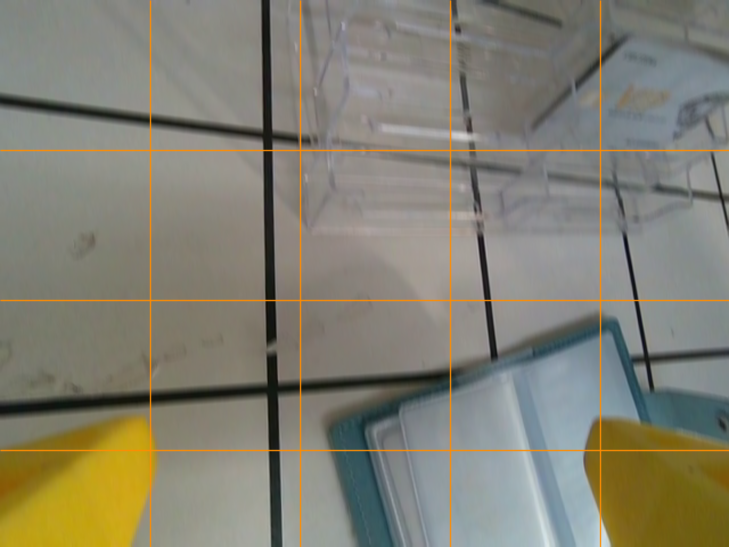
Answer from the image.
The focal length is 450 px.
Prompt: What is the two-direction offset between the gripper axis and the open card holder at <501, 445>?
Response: 0.055 m to the right; 0.071 m down

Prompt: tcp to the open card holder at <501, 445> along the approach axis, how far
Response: Approx. 0.065 m

